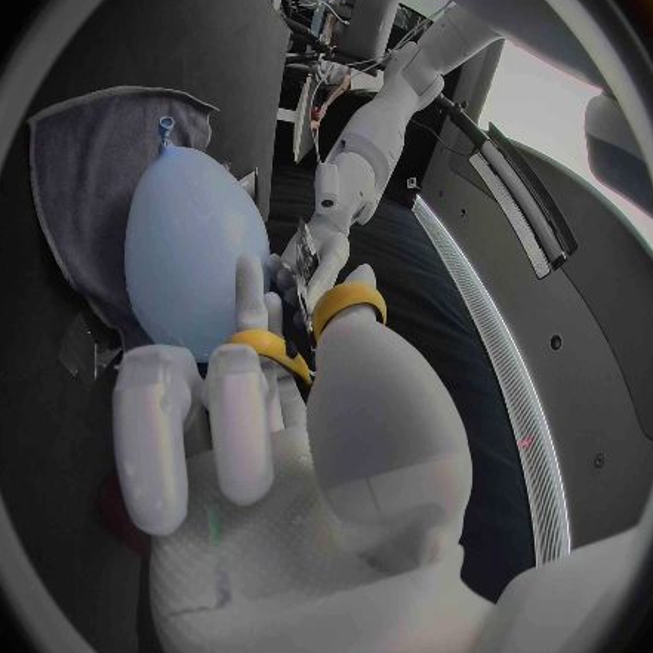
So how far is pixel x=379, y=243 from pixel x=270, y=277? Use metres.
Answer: 1.68
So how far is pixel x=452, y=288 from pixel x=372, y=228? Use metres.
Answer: 0.91
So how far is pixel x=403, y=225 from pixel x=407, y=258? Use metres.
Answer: 0.71
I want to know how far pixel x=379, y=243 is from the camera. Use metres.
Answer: 1.69
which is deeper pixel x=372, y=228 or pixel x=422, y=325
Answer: pixel x=372, y=228
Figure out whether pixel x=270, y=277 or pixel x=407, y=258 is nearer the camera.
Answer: pixel x=270, y=277
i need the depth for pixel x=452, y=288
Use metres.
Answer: 1.71
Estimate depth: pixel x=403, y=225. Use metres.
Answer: 2.21
